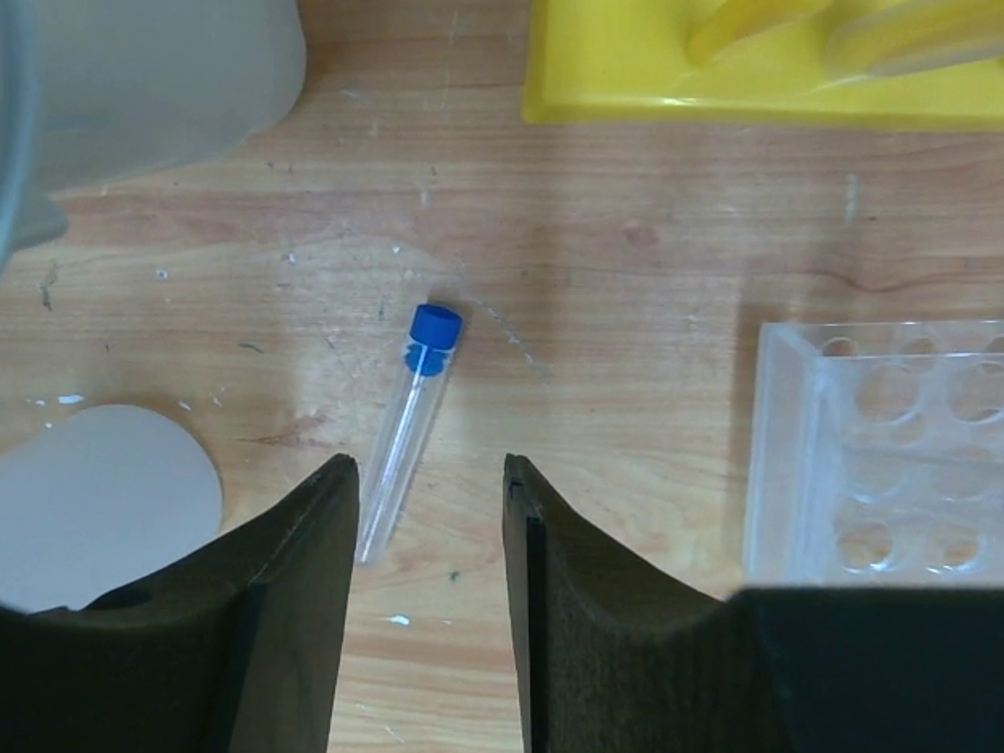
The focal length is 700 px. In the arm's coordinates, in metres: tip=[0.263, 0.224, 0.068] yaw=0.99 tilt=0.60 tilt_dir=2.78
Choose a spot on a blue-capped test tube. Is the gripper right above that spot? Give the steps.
Blue-capped test tube: pixel (432, 337)
Going straight down, the gripper lands at: (464, 400)
Offset right in the image ~ -0.007 m
Offset up in the image ~ 0.021 m
Image right, in the arm's axes = (cos(yaw), sin(yaw)) = (cos(0.99), sin(0.99)) = (0.549, 0.836)
Image up, in the arm's axes = (-sin(yaw), cos(yaw)) = (-0.836, 0.549)
Move = offset right * image right + offset up * image up = -0.007 * (0.549, 0.836) + 0.021 * (-0.836, 0.549) = (-0.021, 0.006) m
Target = tip + move = (0.263, 0.224) + (-0.021, 0.006) = (0.242, 0.230) m
Distance to move = sqrt((-0.021)**2 + 0.006**2) = 0.022 m
Lined up (within 0.02 m)? 0.022 >= 0.02, so no
